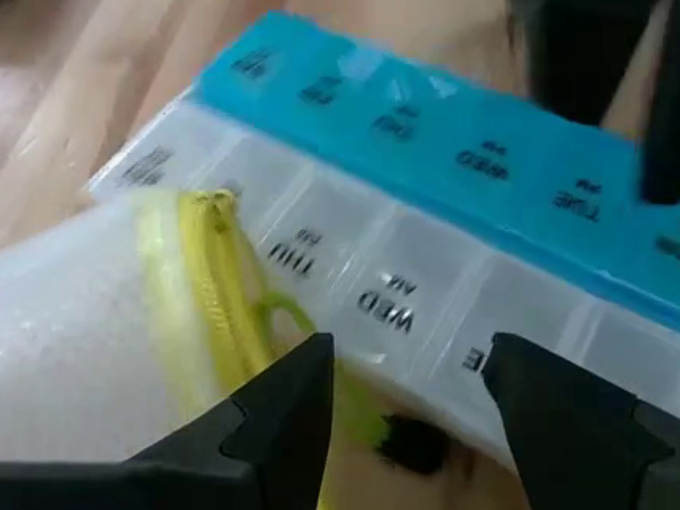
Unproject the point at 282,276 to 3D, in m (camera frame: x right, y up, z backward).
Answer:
(-0.013, -0.005, -0.124)

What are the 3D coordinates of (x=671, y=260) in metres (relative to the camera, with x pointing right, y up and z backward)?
(0.076, -0.001, -0.112)

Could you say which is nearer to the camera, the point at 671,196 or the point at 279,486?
the point at 279,486

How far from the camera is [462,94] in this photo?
140mm

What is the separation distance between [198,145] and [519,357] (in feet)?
0.330

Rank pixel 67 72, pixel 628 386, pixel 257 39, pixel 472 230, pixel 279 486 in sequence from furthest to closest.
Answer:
pixel 67 72, pixel 257 39, pixel 472 230, pixel 628 386, pixel 279 486

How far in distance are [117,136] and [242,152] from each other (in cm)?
7.2

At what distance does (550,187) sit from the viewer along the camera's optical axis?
0.408ft

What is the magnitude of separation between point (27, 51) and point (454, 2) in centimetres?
17.3

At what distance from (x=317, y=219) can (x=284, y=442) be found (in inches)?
2.88

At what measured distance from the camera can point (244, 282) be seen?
121mm

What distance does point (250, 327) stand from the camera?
0.116 metres

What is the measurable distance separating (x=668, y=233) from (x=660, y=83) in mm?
34

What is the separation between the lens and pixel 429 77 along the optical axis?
0.144 metres

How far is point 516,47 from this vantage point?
18.8 centimetres

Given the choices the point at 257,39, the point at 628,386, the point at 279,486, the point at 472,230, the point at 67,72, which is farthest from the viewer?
the point at 67,72

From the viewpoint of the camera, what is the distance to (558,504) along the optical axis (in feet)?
0.248

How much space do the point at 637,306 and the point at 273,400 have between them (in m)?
0.086

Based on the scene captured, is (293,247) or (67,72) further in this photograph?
(67,72)

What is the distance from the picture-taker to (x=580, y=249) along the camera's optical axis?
116 millimetres

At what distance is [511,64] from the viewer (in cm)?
18.4

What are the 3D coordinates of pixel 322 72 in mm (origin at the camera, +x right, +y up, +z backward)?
(-5, 52, -148)

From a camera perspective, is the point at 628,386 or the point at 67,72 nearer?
the point at 628,386
